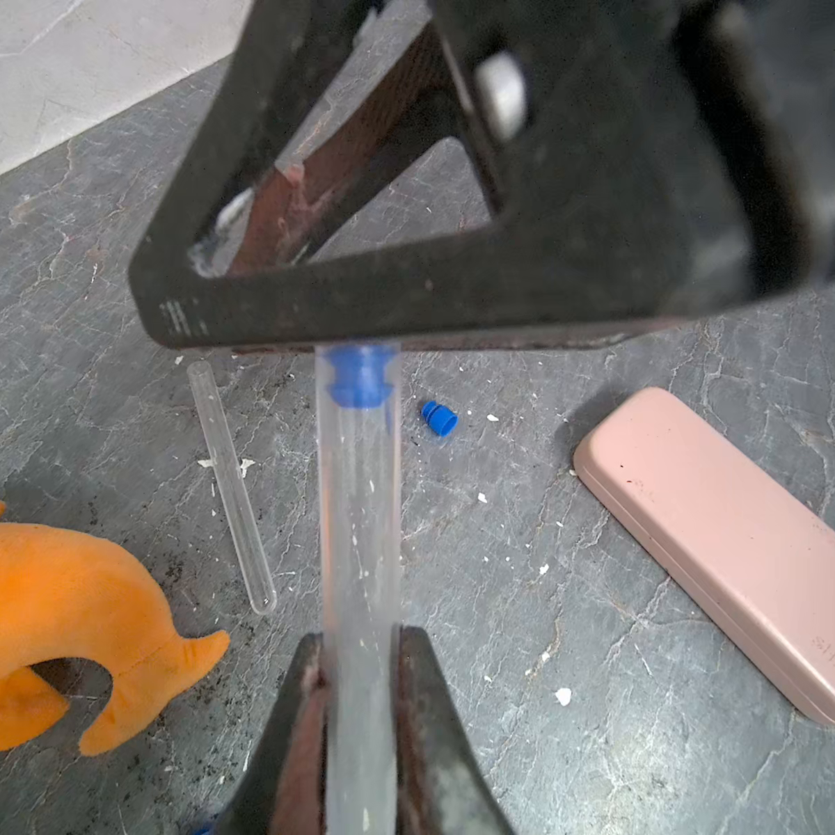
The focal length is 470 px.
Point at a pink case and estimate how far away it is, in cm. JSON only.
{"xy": [751, 550], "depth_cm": 23.3}
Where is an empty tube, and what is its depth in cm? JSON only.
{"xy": [231, 484], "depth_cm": 27.2}
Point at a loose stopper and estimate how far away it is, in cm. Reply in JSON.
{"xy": [440, 418], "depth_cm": 28.6}
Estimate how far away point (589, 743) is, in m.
0.221
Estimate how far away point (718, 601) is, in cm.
23.4
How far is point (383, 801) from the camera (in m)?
0.082
